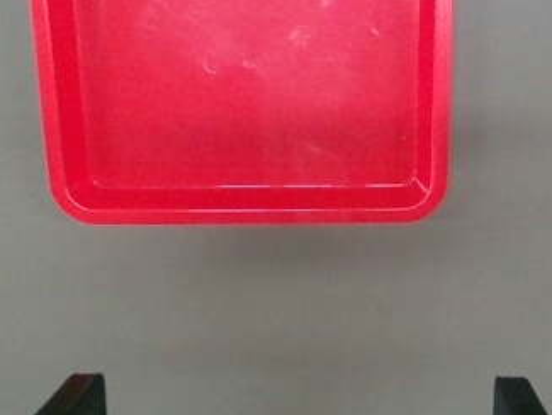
> How far must I translate sideways so my jaws align with the red tray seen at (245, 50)? Tell me briefly.
Close to 72 mm left.
> How far forward, along the gripper's axis, is the red tray from the tips of the jaws? Tell me briefly.
399 mm or so.
> Check the wrist cam and decide if the hand goes up or down to aim at the red tray. Answer in a sentence.
Camera frame says up.
